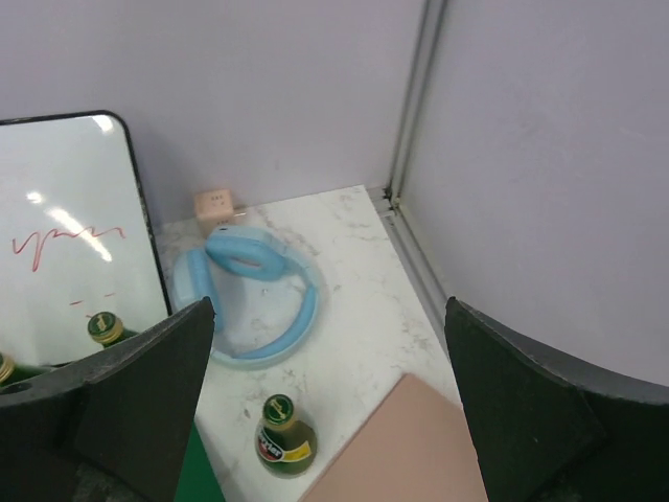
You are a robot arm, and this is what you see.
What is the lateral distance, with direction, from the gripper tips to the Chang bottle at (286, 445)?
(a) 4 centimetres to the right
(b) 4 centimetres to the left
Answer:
b
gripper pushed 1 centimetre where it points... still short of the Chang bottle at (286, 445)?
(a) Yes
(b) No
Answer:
a
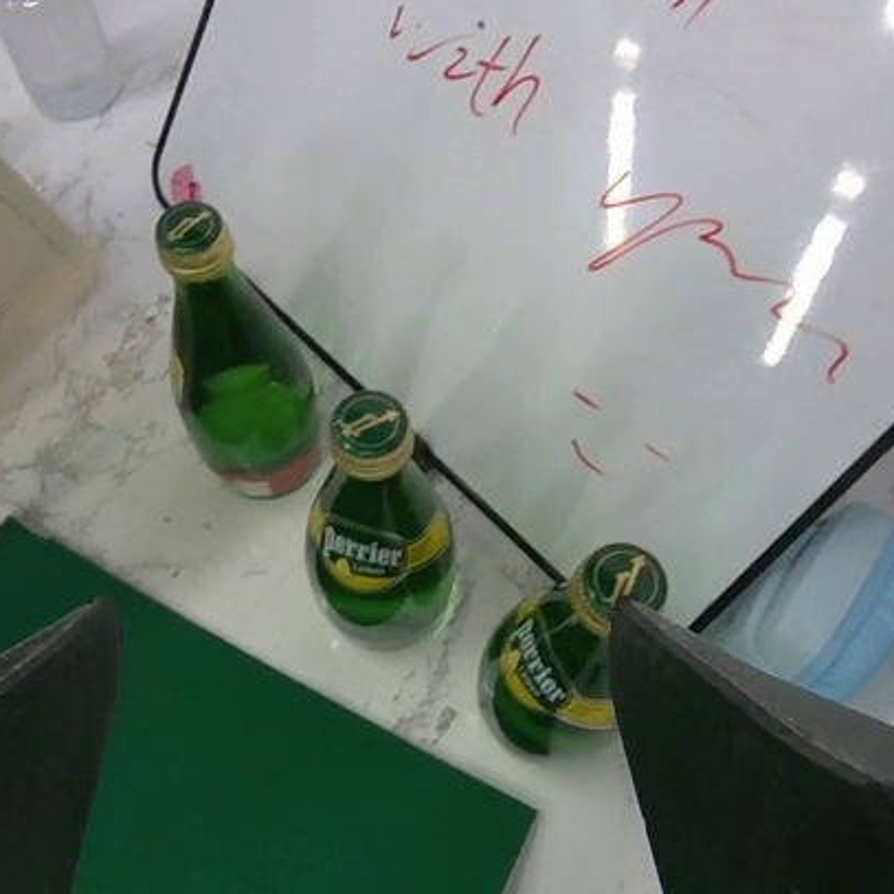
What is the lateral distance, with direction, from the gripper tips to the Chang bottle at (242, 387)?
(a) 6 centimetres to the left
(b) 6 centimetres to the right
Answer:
a
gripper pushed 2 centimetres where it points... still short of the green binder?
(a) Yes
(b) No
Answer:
a
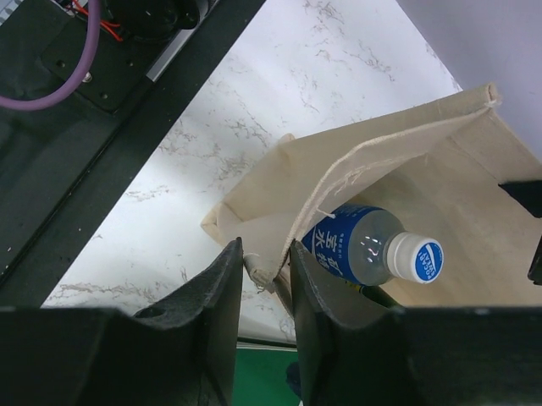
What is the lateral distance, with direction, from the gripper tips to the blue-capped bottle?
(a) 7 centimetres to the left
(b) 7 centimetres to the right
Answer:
b
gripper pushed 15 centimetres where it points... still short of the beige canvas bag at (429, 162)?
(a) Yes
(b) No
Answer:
b
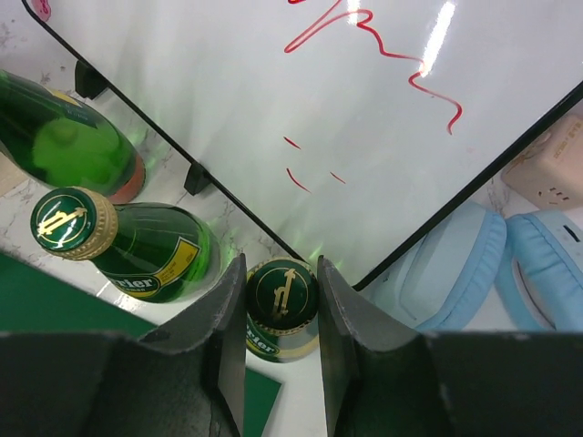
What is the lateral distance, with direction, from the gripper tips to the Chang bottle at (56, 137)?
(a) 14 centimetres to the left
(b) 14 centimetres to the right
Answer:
a
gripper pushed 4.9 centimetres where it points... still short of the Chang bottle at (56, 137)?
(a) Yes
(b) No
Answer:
a
